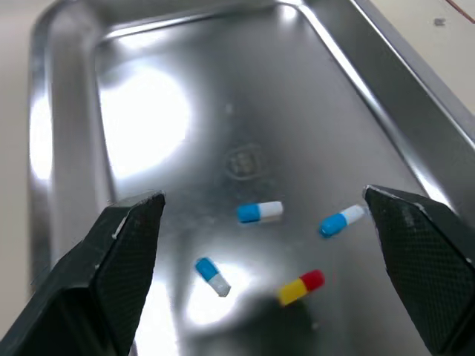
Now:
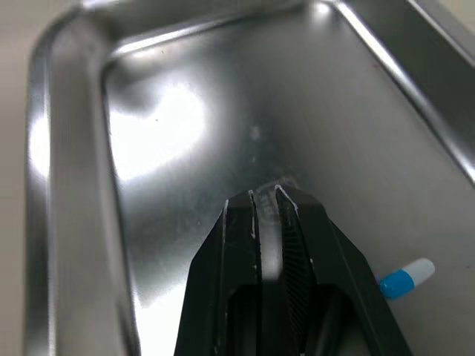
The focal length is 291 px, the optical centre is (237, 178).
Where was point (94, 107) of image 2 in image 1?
[89, 80]
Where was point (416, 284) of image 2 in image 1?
[348, 223]
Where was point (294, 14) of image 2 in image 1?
[265, 13]
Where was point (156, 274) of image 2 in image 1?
hidden
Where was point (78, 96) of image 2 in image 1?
[74, 69]
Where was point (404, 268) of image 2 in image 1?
[340, 211]
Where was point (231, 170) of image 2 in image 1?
[207, 137]
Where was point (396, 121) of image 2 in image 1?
[343, 105]
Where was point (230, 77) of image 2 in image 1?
[209, 63]
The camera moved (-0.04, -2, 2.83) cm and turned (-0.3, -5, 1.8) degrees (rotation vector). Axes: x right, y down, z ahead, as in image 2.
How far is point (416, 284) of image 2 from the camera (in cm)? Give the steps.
In image 1: (348, 223)
Lens distortion: small
Without the rotation = (348, 223) rotated by (0.3, 5, -1.8) degrees = (379, 219)
Parallax in y = 219 - 284 = -65 px
Pixels from centre = 219 - 178 = 41 px
Depth = (focal length * move down - pixels from centre * move ahead) / parallax = (291 * (-2) - 41 * 2.83) / (-65) = (-582 - 116.03) / (-65) = -698.03 / (-65) = 10.7 cm
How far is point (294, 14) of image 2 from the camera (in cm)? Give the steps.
In image 1: (265, 13)
Lens distortion: small
Without the rotation = (265, 13) rotated by (0.3, 5, -1.8) degrees = (286, 8)
Parallax in x = 286 - 294 = -8 px, too small to triangulate
Estimated depth ≈ 18.6 cm
